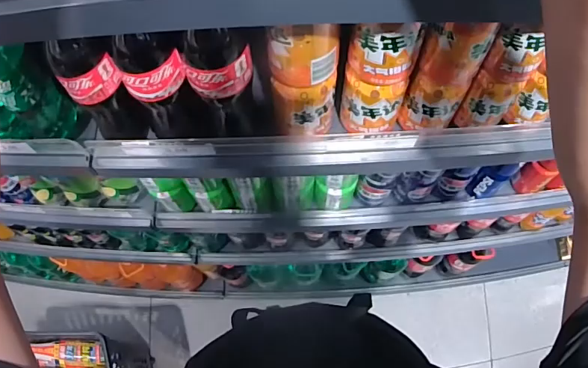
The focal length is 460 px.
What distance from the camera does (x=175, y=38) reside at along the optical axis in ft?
1.199

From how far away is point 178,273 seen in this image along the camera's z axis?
1.283 m

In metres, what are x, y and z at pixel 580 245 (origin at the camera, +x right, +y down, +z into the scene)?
(0.193, 0.050, 0.267)

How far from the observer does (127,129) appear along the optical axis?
19.14 inches

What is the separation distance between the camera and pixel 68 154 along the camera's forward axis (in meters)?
0.518

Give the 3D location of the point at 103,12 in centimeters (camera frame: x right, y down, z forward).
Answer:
(-12.7, -10.9, 26.8)

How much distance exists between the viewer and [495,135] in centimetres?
51.9

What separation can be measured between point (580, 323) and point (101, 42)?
0.430 metres

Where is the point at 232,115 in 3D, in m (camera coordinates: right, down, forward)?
(-0.064, -0.071, 0.472)

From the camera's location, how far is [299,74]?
38.8 cm

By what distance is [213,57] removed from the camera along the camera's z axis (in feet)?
1.230

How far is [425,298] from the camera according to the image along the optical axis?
159.3 cm

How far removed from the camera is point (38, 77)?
1.390 ft
